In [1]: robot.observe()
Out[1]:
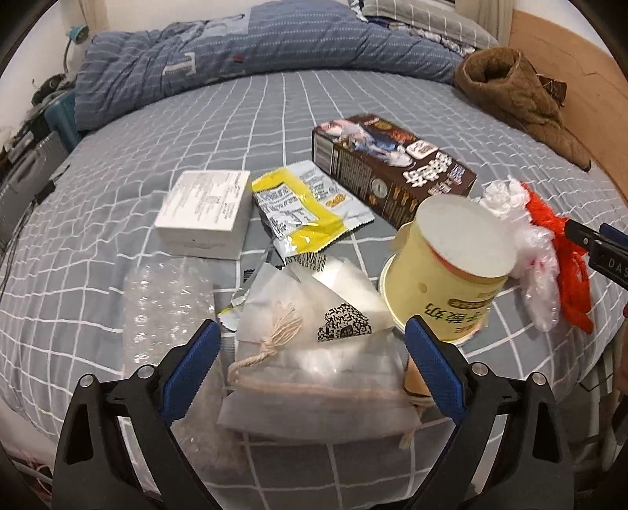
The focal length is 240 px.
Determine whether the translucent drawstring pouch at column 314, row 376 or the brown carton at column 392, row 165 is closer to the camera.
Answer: The translucent drawstring pouch
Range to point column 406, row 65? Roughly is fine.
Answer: 587 millimeters
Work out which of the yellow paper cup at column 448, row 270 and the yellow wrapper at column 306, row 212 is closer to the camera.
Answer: The yellow paper cup
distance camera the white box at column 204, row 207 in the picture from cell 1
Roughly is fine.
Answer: 173 millimeters
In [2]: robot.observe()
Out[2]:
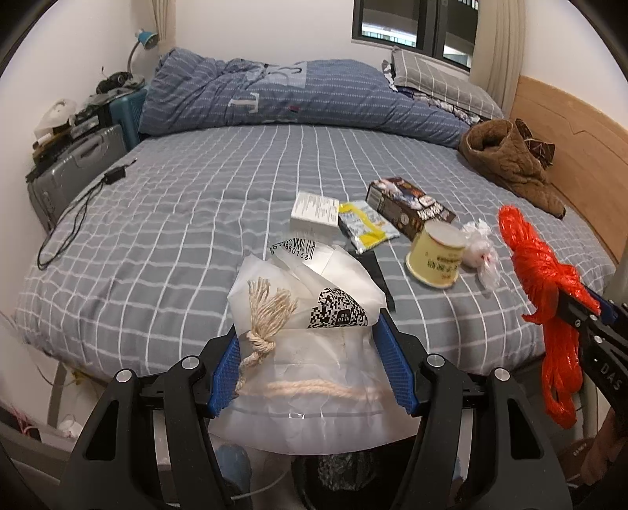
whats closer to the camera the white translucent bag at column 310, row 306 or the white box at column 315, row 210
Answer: The white translucent bag
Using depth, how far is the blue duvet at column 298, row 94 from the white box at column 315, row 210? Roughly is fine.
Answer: 707 millimeters
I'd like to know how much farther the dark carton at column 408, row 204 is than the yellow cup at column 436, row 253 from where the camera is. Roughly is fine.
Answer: 102 millimeters
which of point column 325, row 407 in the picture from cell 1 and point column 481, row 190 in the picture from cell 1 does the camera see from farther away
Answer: Point column 481, row 190 in the picture from cell 1
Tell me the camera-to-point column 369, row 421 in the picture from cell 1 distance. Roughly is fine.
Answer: 100 millimeters
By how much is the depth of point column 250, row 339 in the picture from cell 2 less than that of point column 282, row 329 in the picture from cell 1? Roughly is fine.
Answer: 20 millimeters
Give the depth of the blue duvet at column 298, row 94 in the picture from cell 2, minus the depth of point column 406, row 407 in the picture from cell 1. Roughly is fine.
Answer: 673 millimeters
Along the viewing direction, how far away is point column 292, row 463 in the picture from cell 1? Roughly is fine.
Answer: 104 millimeters
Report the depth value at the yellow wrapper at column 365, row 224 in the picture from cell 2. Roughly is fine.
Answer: 393 millimeters
